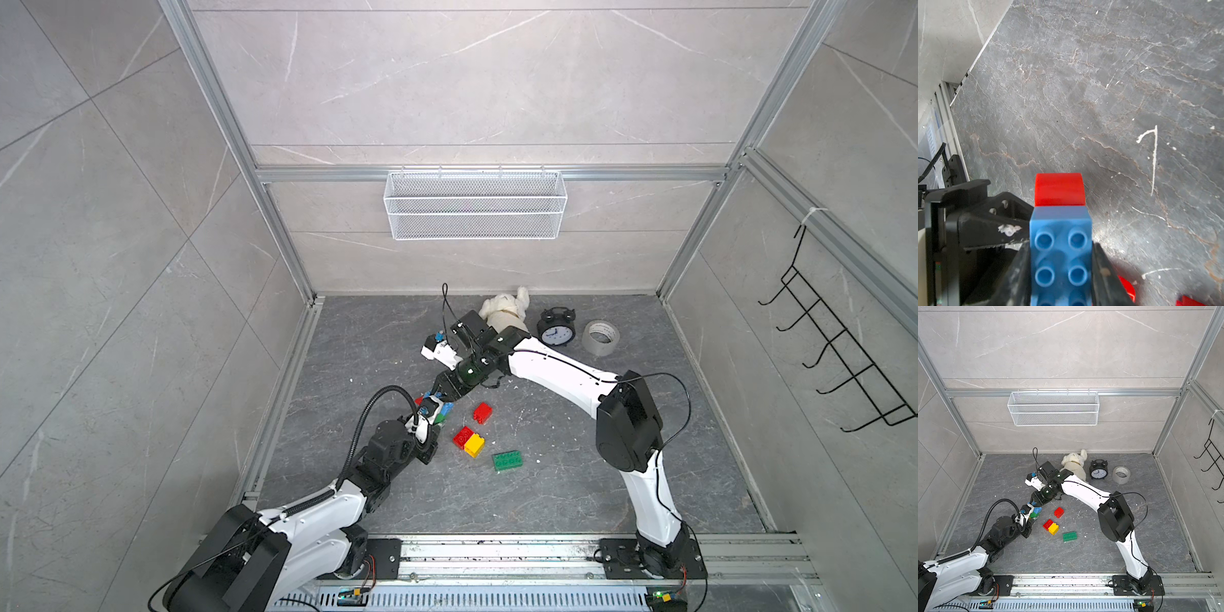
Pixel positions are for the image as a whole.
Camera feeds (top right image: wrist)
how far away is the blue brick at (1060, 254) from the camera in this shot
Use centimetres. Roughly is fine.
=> 8
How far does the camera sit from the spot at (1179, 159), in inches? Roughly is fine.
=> 7
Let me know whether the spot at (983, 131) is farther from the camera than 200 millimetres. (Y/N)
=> Y.
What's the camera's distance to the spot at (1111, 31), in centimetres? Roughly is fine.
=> 22
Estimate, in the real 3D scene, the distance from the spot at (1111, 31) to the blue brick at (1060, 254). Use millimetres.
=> 239
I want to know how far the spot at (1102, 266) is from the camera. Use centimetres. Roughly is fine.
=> 8
